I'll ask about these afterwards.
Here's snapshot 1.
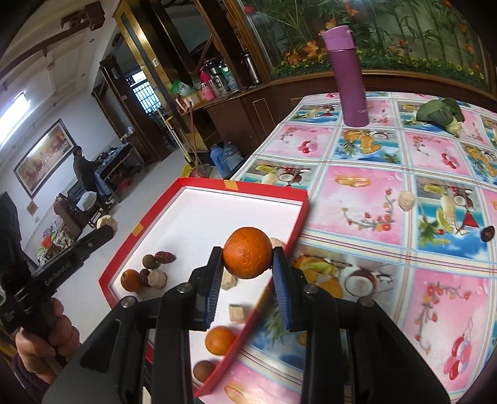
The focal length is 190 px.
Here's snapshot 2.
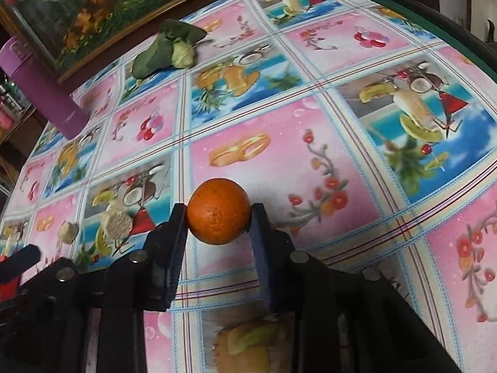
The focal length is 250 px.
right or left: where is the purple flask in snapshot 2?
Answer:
Left.
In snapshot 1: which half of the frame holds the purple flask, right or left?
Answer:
Right.
